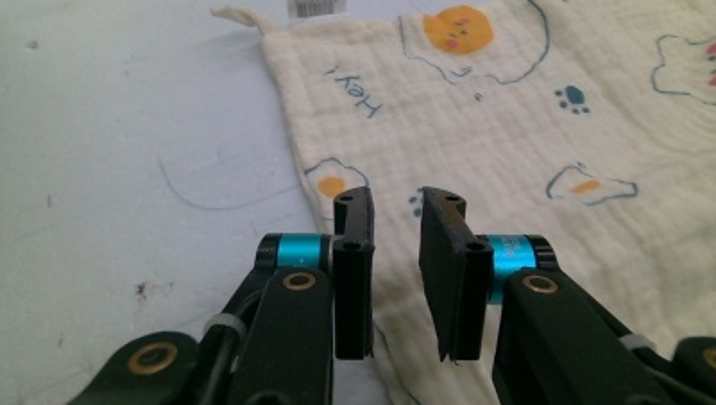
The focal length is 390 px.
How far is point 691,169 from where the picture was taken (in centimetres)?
15.7

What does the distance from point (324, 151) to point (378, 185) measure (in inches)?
1.08

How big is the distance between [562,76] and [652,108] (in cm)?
4.1

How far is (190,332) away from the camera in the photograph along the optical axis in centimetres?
12.5

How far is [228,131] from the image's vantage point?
16.7cm

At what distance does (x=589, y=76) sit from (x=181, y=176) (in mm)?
190

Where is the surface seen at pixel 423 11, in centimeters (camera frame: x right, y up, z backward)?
(3.5, 10.3, -20.8)

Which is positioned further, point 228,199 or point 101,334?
point 228,199

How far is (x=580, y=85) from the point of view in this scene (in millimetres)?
181

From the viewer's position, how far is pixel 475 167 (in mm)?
157

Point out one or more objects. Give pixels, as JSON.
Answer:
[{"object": "printed label", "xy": [315, 4]}]

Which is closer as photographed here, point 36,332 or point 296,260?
point 296,260

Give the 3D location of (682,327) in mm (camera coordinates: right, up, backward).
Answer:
(106, -41, -125)

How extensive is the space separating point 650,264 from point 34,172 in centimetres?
23.8

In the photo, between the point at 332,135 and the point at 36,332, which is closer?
the point at 36,332

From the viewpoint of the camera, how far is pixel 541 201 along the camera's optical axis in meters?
0.149

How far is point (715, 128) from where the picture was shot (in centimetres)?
16.8

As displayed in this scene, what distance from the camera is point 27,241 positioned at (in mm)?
141
